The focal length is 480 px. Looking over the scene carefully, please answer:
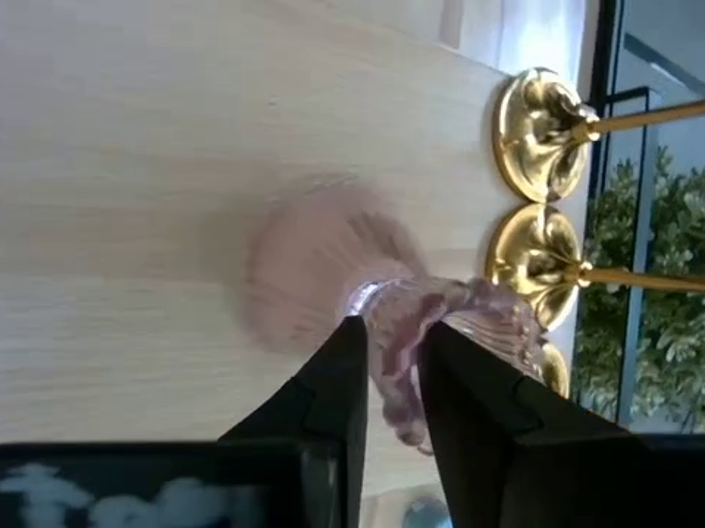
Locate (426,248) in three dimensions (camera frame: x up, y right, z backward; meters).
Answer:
(0.007, 0.032, -0.207)

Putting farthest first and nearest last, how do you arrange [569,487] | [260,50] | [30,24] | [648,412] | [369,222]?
[648,412] → [369,222] → [260,50] → [30,24] → [569,487]

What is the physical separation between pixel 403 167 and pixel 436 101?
3.4 centimetres

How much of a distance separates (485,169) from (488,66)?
0.047 m

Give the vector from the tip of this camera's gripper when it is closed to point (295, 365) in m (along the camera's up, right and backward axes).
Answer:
(-0.020, -0.033, -0.070)

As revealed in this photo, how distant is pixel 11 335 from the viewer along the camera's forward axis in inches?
5.25

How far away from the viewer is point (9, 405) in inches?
5.28

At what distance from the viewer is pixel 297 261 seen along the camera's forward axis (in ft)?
0.579

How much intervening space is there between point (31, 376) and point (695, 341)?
32.0 cm

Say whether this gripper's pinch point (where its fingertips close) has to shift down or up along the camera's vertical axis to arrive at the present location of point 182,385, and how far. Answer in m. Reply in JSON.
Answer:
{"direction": "down", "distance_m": 0.022}

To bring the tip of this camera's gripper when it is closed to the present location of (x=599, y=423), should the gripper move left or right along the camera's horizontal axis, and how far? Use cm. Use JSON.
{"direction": "right", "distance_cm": 2.2}

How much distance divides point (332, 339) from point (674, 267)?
0.873ft

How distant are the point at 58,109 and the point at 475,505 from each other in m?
0.146

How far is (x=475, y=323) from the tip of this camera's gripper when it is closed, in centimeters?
1.9

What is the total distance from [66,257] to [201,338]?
0.156 ft

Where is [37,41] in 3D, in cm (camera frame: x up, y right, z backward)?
(6.2, -8.8, -13.2)

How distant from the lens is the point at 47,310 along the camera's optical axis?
137 millimetres

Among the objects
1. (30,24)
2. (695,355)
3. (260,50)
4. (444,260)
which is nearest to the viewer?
(30,24)

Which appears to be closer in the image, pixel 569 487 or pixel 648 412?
pixel 569 487

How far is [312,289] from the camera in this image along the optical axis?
180mm

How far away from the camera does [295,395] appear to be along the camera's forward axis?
0.227 ft

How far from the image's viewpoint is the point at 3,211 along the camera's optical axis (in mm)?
131

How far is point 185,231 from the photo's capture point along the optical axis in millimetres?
156

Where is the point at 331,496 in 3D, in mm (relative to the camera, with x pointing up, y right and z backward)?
(-21, -2, -44)

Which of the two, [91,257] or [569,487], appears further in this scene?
[91,257]

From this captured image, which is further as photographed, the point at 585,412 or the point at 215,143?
the point at 215,143

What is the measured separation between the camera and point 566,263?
22.7 cm
